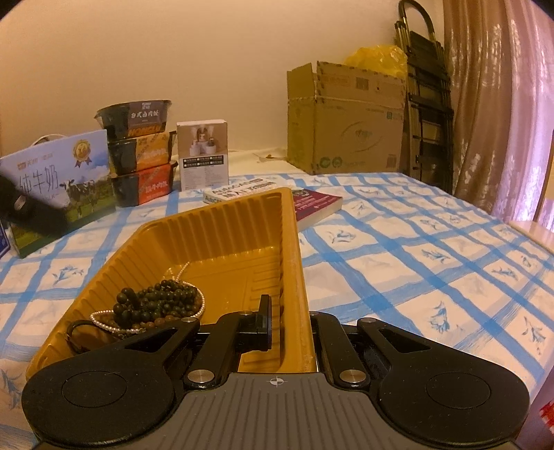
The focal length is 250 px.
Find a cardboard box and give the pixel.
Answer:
(346, 121)

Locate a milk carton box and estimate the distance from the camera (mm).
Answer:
(59, 179), 365 mm

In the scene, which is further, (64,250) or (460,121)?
(460,121)

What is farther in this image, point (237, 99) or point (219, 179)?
point (237, 99)

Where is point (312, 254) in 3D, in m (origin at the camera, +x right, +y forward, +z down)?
(0.051, 0.367, 0.022)

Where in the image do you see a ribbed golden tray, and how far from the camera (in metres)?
(224,222), 0.285 metres

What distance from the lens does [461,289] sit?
286mm

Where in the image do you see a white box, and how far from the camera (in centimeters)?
[204, 156], 62.4 centimeters

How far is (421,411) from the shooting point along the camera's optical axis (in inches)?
1.55

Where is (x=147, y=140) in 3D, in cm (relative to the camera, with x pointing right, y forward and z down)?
(-30.6, 52.6, -23.2)

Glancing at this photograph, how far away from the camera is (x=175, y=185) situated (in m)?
0.690

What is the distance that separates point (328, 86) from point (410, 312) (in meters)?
0.733

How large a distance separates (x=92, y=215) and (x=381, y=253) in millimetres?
577

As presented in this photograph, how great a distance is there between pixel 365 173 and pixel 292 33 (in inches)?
34.07

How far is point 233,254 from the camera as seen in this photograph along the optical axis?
11.74 inches

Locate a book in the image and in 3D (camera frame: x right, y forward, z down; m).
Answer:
(312,204), at (0.069, 0.506, -0.069)

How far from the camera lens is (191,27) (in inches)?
34.35

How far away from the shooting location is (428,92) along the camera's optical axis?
4.067 feet

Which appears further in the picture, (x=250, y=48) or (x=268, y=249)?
(x=250, y=48)

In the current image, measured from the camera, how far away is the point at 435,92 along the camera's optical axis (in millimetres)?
1256

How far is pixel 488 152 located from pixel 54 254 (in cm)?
194.3

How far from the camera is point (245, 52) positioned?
100.7 centimetres

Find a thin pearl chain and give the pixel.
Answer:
(118, 330)
